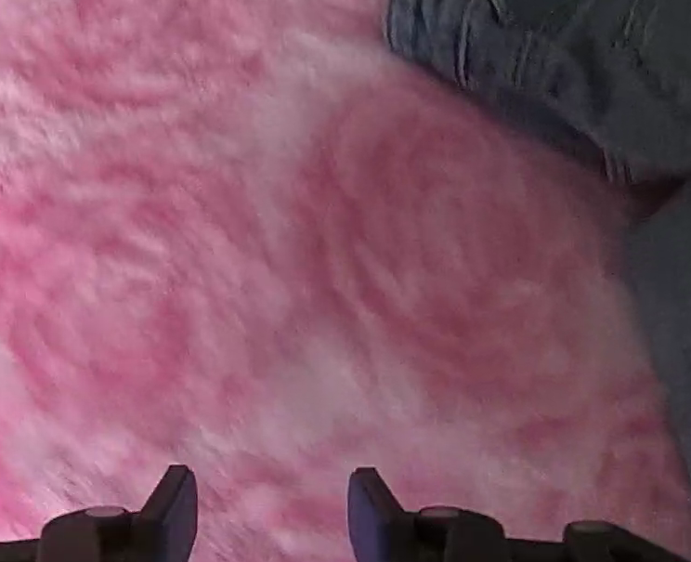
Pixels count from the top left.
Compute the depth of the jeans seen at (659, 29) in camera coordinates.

0.306 metres or so.

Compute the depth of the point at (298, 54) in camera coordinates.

0.276 metres or so.

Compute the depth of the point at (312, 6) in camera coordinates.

0.288 metres or so.

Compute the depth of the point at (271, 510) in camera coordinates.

0.207 metres or so.

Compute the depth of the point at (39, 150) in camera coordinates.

0.229 metres or so.

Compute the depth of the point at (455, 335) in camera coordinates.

0.247 metres or so.

